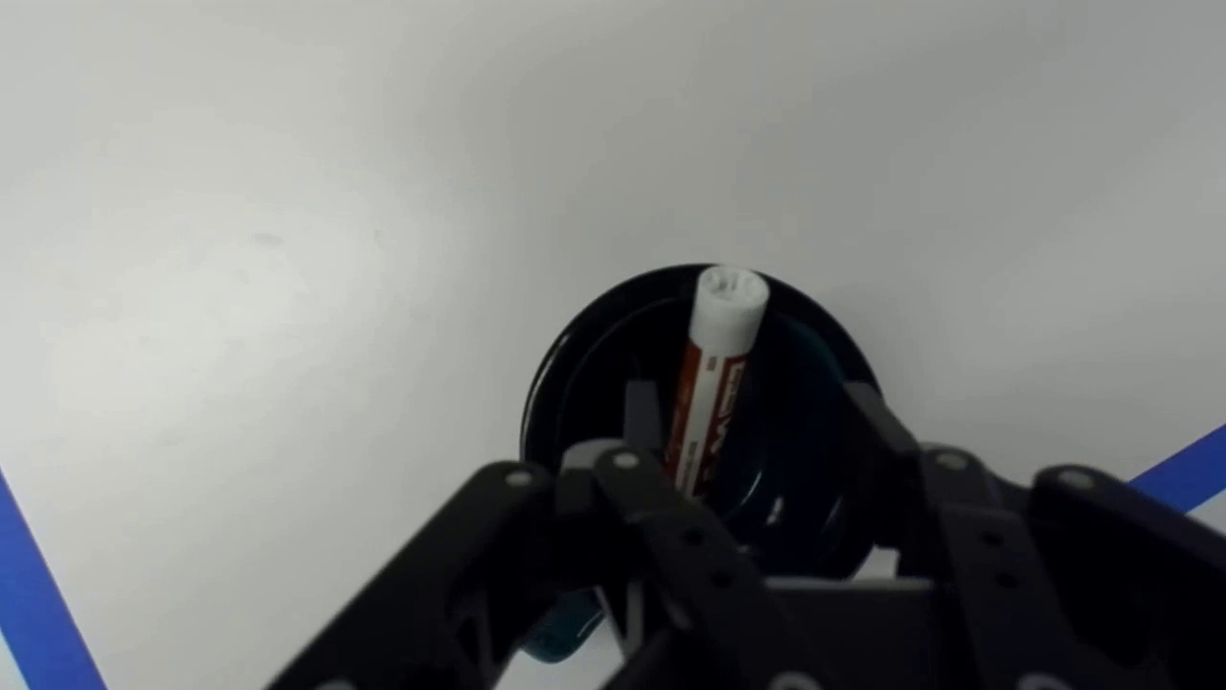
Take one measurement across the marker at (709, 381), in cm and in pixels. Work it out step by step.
Actual span ≈ 1.6 cm
Opposite edges: (681, 375), (738, 387)
Span in the image = sqrt((738 - 681)^2 + (387 - 375)^2) = 58 px
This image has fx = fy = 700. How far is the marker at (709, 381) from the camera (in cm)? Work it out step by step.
Distance = focal length * actual span / span in the image = 700 * 1.6 / 58 = 19.3 cm
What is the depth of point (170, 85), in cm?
27.4
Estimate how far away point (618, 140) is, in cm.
28.6
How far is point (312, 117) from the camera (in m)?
0.28
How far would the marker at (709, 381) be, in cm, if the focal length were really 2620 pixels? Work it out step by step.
Distance = focal length * actual span / span in the image = 2620 * 1.6 / 58 = 72.3 cm
